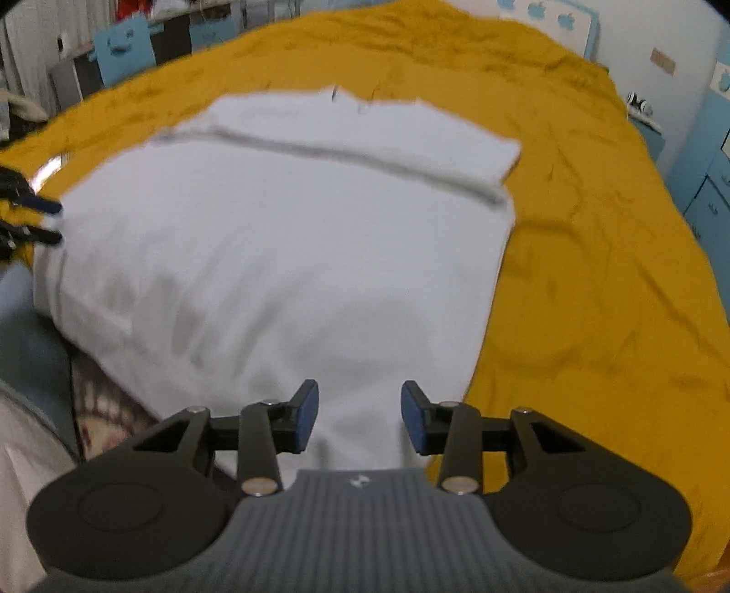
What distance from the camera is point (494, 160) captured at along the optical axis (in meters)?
0.415

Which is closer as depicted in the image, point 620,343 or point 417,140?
point 620,343

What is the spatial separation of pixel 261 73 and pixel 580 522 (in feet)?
3.125

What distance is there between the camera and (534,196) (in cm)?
36.2

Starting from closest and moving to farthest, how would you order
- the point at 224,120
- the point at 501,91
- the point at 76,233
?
the point at 76,233 < the point at 224,120 < the point at 501,91

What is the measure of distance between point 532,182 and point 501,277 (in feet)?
0.716

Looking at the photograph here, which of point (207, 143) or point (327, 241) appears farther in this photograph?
point (207, 143)

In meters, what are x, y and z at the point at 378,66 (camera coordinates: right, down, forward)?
(0.043, -0.645, 0.752)

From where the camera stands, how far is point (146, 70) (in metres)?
1.431

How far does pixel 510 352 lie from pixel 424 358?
64 mm

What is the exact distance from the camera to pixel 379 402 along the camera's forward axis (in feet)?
0.666

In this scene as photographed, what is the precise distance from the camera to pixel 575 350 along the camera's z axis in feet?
0.729

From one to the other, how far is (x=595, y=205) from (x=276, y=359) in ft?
1.470

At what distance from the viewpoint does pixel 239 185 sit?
319 millimetres

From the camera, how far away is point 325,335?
0.225 meters

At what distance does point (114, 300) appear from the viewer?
24.3 centimetres

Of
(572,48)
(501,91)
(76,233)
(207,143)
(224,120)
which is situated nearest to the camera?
(76,233)

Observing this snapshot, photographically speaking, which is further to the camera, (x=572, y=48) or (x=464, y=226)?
(x=572, y=48)

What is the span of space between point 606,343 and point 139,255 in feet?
1.316

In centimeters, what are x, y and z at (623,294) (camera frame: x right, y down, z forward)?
(25.8, -1.3, 26.5)

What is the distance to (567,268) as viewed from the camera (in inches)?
11.07

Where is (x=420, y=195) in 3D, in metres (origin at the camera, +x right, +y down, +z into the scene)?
(0.058, -0.111, 0.324)

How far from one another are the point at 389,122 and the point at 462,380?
441 mm
